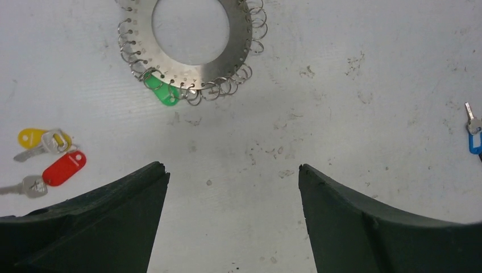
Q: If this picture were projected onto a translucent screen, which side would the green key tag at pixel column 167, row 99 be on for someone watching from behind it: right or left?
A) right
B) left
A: A
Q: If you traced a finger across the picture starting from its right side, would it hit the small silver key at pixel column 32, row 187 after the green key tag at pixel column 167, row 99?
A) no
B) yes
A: B
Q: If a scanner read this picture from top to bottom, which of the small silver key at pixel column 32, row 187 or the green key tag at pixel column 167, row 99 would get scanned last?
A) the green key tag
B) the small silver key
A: B
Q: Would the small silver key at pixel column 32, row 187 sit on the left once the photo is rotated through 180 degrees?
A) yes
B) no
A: B
